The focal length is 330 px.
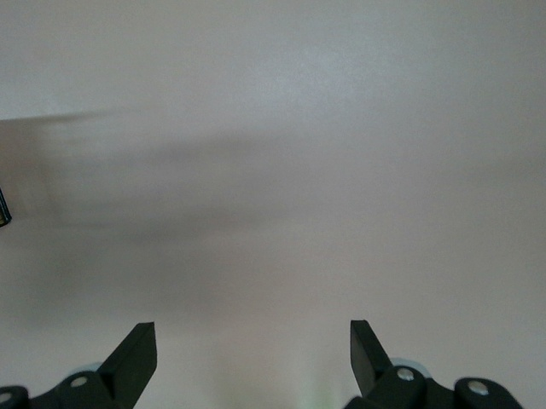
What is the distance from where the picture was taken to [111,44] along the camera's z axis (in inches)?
18.19

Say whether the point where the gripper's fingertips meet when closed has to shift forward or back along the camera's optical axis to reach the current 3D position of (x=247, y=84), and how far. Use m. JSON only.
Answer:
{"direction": "forward", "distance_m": 0.318}

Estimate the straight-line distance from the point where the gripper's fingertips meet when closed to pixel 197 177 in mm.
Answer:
386

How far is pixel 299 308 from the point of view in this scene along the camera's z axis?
589 millimetres

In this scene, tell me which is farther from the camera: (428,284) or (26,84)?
(428,284)

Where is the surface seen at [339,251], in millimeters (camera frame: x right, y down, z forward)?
(110, 78, 560)

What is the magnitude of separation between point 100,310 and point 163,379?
18.1 cm

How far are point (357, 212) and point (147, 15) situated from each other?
42.4 cm

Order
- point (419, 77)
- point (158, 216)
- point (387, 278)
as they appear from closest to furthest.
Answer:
point (419, 77) < point (158, 216) < point (387, 278)

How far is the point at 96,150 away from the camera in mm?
502

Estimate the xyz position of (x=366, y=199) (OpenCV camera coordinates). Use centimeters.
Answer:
(14.8, -1.0, 53.5)

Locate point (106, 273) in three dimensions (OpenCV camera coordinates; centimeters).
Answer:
(-28.8, 11.5, 56.0)

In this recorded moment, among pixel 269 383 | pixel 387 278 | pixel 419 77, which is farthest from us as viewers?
pixel 269 383

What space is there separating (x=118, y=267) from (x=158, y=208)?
0.130 metres

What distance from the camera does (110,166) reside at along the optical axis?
1.674 ft

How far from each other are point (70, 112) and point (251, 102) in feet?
0.883

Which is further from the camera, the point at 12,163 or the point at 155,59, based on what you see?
the point at 12,163

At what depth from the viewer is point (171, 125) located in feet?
1.625

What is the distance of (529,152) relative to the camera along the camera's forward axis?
1.705ft

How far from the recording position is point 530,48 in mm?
477

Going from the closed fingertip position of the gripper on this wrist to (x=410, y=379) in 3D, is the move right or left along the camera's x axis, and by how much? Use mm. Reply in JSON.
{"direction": "right", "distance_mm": 52}

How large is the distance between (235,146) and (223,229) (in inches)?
5.43

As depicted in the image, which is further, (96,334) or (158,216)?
(96,334)

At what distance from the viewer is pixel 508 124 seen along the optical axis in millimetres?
507

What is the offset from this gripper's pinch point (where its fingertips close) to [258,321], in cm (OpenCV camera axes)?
(-2.0, 15.0, 43.1)

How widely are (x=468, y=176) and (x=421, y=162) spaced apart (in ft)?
0.279

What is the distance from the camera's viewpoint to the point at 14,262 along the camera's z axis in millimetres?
550
